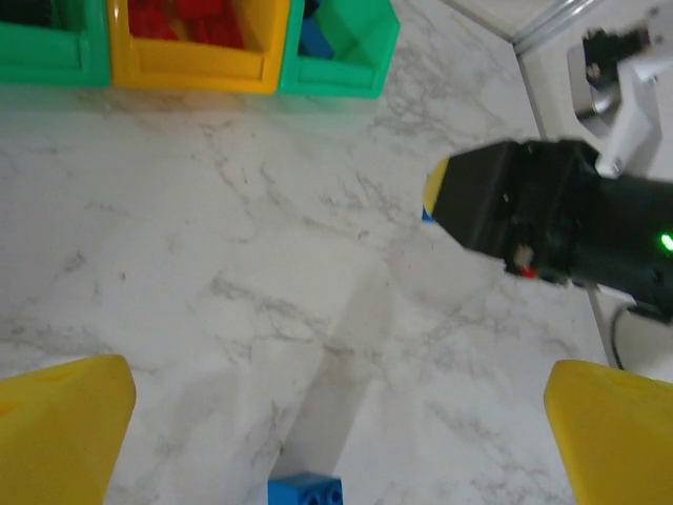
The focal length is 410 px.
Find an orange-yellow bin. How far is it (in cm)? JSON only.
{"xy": [143, 62], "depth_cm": 25.5}
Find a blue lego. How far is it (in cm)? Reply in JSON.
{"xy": [305, 488], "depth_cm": 23.6}
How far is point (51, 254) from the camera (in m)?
0.231
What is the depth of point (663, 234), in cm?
16.4
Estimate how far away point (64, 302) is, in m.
0.228
